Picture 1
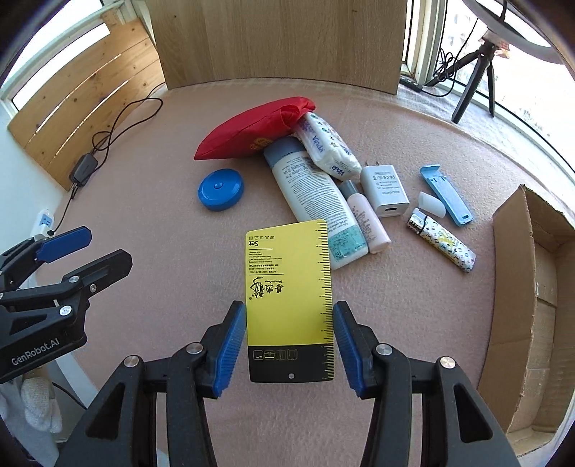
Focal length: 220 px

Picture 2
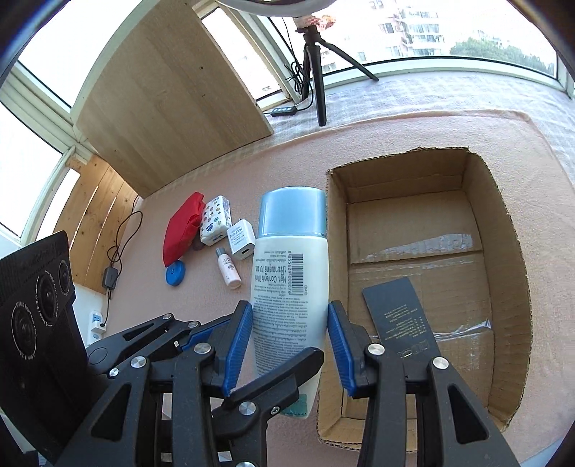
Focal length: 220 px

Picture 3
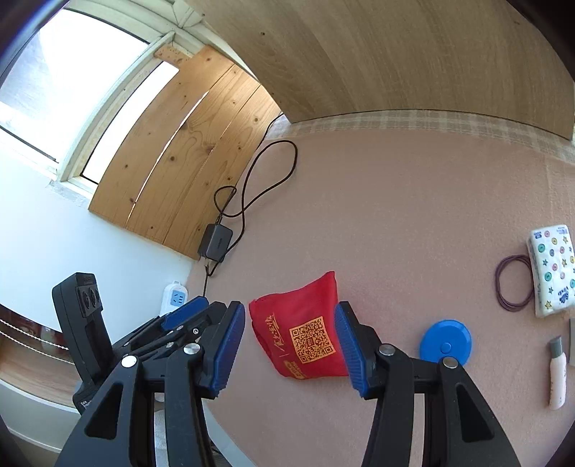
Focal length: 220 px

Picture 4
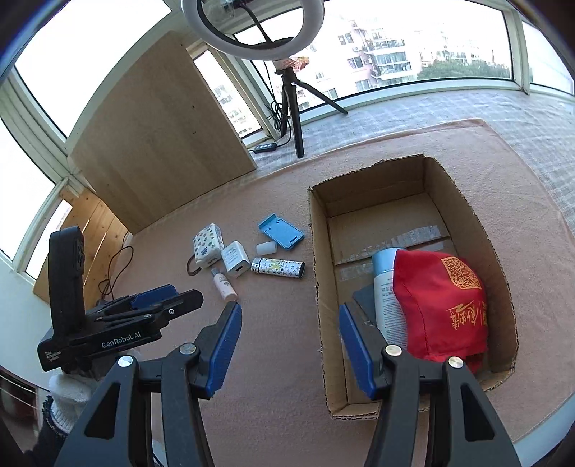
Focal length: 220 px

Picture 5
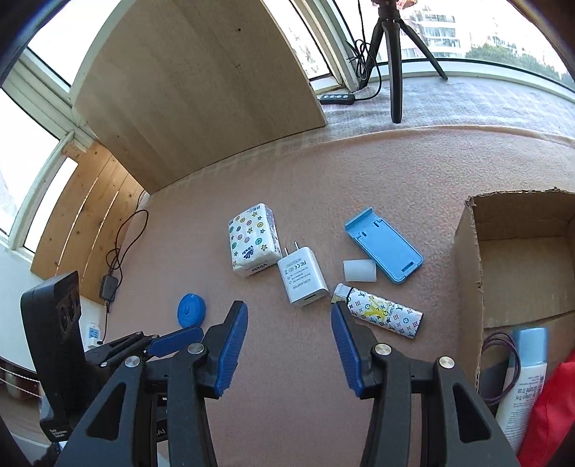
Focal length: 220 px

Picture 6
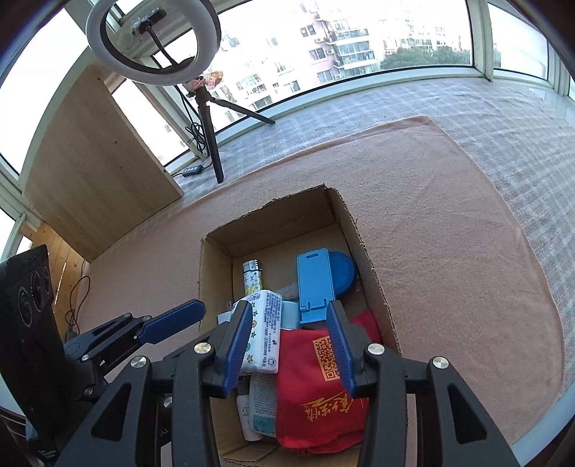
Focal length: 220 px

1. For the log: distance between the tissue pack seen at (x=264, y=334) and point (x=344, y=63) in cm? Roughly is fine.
58 centimeters
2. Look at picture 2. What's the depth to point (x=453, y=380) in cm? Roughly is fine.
5 centimeters
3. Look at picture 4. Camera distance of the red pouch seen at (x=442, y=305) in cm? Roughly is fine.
13 centimeters
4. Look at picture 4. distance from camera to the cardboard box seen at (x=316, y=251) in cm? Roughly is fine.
22 centimeters
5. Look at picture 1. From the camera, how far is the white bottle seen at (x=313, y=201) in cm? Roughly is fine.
18 centimeters
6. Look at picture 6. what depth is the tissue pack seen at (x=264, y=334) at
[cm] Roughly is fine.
17 centimeters
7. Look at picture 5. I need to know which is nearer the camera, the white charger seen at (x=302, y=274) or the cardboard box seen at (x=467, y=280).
The cardboard box
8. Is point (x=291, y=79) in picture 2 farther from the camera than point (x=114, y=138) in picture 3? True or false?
True
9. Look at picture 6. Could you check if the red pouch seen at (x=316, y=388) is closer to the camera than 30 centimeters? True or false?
True
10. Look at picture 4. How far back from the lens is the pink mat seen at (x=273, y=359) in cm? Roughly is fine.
24 centimeters
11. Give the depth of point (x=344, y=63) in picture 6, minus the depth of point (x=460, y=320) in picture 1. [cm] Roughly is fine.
23 centimeters
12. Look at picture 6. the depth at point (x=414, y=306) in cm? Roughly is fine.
19 centimeters
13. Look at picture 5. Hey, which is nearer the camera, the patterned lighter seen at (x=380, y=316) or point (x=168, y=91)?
The patterned lighter seen at (x=380, y=316)
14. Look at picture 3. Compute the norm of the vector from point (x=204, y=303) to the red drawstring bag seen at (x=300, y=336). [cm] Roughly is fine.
12 centimeters
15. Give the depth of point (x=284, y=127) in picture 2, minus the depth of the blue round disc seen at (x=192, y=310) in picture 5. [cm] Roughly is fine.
15 centimeters
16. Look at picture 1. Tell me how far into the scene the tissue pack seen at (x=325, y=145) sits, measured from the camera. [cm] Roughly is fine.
17 centimeters
